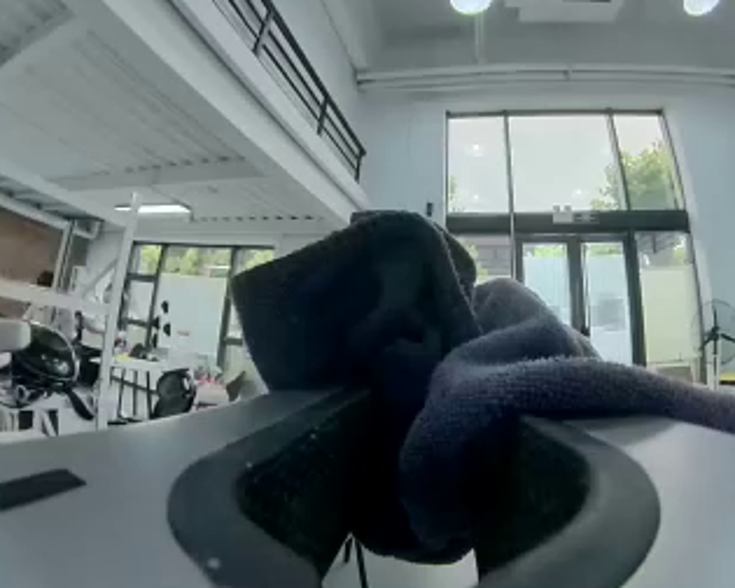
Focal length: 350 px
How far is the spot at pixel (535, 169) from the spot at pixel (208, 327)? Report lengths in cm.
530 centimeters
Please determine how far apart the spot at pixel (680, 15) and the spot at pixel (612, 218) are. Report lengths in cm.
338 centimeters
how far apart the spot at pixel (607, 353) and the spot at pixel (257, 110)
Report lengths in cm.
452 centimeters
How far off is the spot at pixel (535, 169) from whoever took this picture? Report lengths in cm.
420 centimeters
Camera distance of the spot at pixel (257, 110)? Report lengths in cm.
215 centimeters
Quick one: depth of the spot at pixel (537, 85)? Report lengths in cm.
400 centimeters
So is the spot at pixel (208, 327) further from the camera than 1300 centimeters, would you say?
Nope
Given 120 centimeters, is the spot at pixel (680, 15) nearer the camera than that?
Nope
